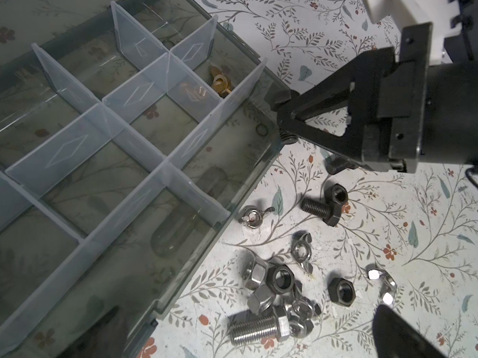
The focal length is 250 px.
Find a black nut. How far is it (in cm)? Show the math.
Position in the image: (341, 289)
Opposite edges: (328, 286), (355, 296)
Span in pixels = sqrt((355 - 328)^2 + (296 - 286)^2) = 29 px
Physical span ≈ 2.9 cm
Depth = focal length * physical span / span in pixels = 250 * 2.9 / 29 = 25.0 cm
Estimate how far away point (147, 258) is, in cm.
21.0
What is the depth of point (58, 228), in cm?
19.6
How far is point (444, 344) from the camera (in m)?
0.283
